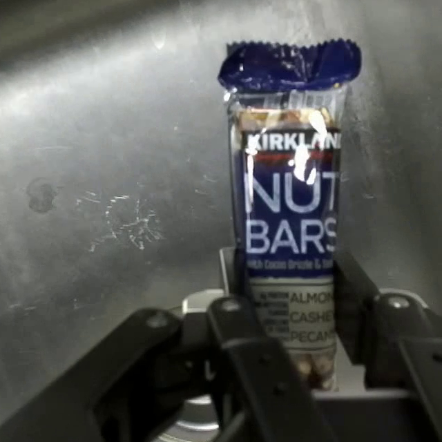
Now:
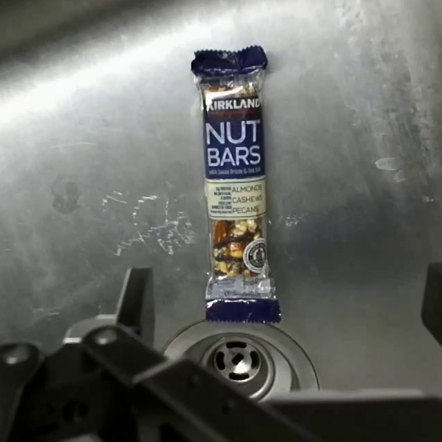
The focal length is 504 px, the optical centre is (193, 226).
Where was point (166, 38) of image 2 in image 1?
[135, 50]
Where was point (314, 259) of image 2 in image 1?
hidden
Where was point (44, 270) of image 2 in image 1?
[20, 267]
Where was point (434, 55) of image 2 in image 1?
[371, 72]
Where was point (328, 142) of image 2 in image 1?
hidden
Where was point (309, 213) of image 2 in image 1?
hidden
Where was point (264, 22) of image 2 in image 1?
[225, 39]
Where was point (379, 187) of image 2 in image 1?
hidden
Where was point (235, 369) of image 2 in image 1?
hidden
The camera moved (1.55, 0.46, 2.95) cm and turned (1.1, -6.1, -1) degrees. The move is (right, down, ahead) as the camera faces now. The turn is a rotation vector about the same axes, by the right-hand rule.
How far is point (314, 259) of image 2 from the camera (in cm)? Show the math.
Match in image 1: hidden, so can't triangulate
Estimated depth: about 31.4 cm
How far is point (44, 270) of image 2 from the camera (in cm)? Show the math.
Match in image 1: (20, 267)
Lens distortion: small
Corrected for the turn = (20, 267) rotated by (-1.1, 6.1, 1) degrees = (77, 273)
Parallax in x = 77 - 44 = 33 px
Pixels from centre = 77 - 193 = -116 px
Depth = (focal length * move right - pixels from centre * move ahead) / parallax = (504 * 1.55 - (-116) * 2.95) / 33 = (781.2 - (-342.2)) / 33 = 1123.4 / 33 = 34.0 cm
